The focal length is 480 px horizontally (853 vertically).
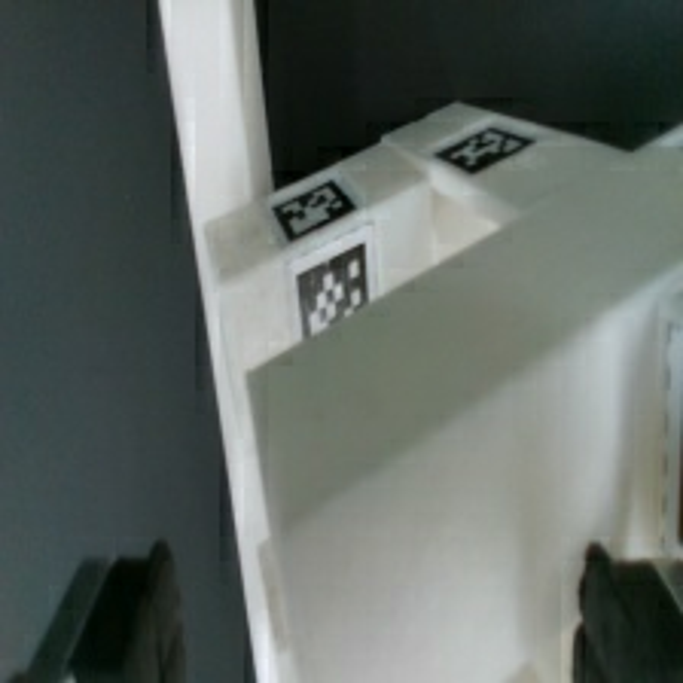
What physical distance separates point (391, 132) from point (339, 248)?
1.97 inches

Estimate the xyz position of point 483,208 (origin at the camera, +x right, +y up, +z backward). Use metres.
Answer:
(0.033, 0.017, -0.117)

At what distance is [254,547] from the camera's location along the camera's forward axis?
175 mm

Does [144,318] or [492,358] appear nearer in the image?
[492,358]

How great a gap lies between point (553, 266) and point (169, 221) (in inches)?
5.41

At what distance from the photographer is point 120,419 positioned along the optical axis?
7.99 inches

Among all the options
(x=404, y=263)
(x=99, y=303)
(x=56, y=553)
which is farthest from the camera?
(x=56, y=553)

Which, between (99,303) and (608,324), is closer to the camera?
(608,324)

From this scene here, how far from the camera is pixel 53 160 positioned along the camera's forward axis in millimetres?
179

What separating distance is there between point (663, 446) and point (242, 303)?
0.326ft

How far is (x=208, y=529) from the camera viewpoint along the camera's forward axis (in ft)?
0.70

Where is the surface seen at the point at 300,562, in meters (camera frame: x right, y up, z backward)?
(-0.008, -0.021, -0.080)

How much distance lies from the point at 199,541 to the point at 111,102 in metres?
0.11

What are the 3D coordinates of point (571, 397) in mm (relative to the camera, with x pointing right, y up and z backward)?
(43, -7, -92)

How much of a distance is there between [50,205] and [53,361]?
0.123 feet

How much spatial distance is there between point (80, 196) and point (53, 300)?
0.03 m

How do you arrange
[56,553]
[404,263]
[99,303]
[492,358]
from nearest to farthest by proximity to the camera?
[492,358], [404,263], [99,303], [56,553]

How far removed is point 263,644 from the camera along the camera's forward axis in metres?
0.18

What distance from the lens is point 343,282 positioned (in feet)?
0.45

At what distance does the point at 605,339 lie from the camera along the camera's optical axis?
9.2cm

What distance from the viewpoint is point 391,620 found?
8.7 centimetres

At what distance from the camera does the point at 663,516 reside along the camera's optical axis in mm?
104

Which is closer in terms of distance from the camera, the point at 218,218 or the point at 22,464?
the point at 218,218
